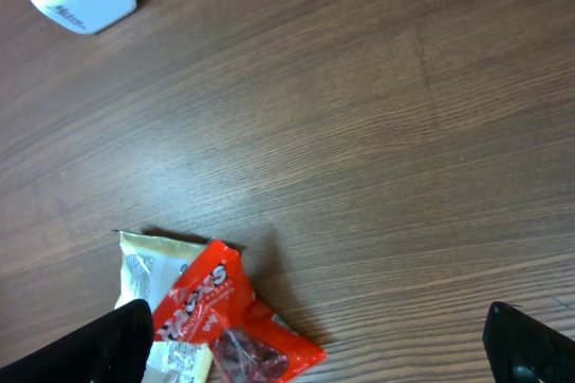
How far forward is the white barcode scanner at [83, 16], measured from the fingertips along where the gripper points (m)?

0.339

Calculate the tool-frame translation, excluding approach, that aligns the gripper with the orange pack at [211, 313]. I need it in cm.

9.3 left, then 14.9 down

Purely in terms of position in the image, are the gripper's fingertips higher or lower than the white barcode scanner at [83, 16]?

lower

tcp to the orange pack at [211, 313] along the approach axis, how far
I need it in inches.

6.1

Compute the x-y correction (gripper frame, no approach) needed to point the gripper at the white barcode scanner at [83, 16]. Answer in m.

0.255 left, then 0.089 up

